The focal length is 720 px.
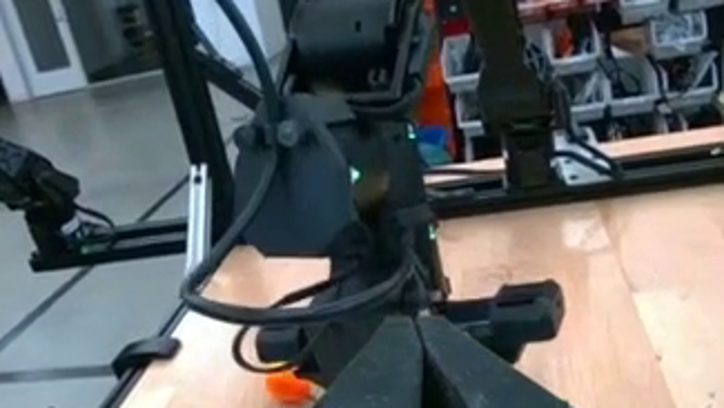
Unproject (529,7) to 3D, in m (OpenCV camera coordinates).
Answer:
(0.536, -0.629, 2.358)

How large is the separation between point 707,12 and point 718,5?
1.39 inches

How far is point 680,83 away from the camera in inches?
93.07

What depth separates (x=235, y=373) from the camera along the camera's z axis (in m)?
0.600

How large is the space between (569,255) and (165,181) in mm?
2916

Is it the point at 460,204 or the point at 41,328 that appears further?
the point at 41,328

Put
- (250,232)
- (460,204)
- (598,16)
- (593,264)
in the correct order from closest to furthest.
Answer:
(250,232) < (593,264) < (460,204) < (598,16)

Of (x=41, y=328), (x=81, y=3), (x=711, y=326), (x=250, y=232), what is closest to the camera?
(x=250, y=232)

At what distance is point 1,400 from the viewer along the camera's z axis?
7.358 feet

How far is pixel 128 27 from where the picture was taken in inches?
192.49

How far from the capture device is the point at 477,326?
388 mm

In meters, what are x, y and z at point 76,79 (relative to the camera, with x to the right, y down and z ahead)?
(-2.037, -0.887, 5.108)

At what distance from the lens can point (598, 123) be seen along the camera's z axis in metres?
2.430

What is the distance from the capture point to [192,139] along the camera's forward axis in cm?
82.7

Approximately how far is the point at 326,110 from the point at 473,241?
442mm

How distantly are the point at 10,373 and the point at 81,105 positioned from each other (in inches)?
113.71

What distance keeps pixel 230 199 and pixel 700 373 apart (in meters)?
0.551

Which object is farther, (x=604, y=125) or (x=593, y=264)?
(x=604, y=125)

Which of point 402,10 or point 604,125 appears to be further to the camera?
point 604,125

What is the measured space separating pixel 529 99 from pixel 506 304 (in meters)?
0.399

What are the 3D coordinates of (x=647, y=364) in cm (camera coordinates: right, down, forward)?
(19.9, 11.2, 50.5)

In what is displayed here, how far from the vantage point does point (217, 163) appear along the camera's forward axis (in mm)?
845

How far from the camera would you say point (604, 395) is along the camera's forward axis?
1.583 ft
